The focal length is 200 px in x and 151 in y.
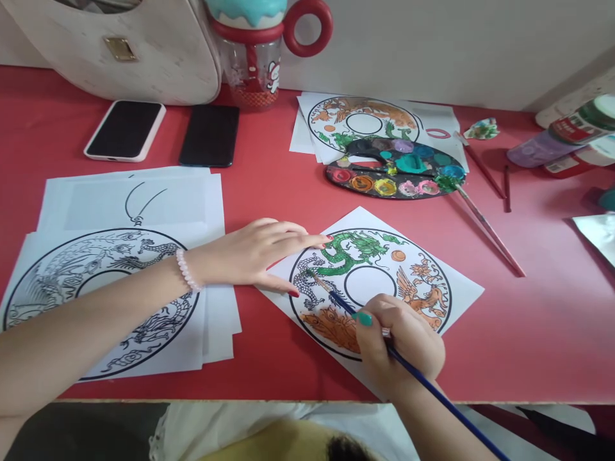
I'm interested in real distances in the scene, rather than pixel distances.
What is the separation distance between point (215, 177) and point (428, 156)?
0.339 meters

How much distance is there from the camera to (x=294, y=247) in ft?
0.659

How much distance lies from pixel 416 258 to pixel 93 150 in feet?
1.584

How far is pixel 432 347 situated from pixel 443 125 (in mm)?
459

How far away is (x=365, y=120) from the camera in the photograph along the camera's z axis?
1.190ft

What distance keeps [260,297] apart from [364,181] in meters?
0.255

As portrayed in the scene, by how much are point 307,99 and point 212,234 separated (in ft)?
1.199

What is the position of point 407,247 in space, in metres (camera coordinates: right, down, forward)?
(0.129, 0.030, 0.282)

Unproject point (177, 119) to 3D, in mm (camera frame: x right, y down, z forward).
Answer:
(-212, -240, 301)

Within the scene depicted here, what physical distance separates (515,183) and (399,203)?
212mm

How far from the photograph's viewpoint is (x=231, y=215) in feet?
0.845

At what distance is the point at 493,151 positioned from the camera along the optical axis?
1.268 ft

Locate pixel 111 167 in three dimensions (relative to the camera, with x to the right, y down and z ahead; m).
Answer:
(-0.277, -0.118, 0.253)

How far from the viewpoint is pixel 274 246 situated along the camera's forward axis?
0.200m

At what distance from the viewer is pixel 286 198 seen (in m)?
0.280

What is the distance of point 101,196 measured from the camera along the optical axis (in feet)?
0.780

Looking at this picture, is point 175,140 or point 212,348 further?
point 175,140

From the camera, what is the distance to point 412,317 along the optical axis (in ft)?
0.510

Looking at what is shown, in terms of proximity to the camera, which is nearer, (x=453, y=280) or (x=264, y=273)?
(x=264, y=273)

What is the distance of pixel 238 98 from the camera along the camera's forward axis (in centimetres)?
31.4

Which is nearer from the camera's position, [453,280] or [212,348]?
[212,348]
